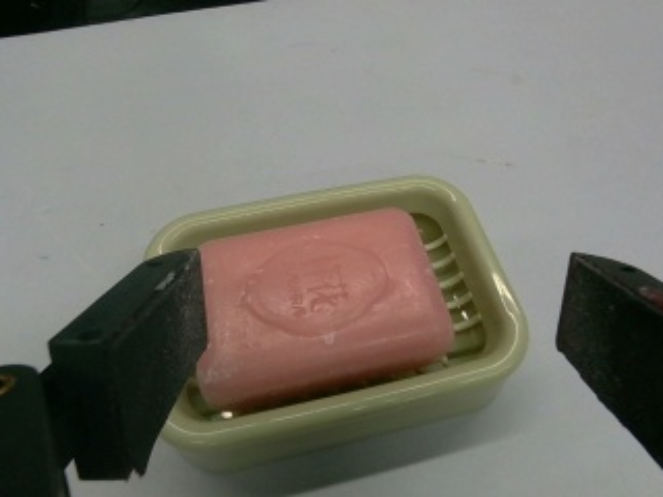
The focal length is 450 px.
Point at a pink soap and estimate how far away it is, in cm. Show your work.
Location: (324, 301)
Edge pixels: (299, 225), (332, 389)
Apparent span = sqrt((332 - 299)**2 + (389 - 225)**2) = 167 px
Physical span ~ 5.3 cm
Depth = focal length * physical span / apparent span = 450 * 5.3 / 167 = 14.3 cm
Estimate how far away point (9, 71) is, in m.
0.26
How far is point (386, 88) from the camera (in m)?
0.26
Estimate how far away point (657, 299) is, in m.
0.07
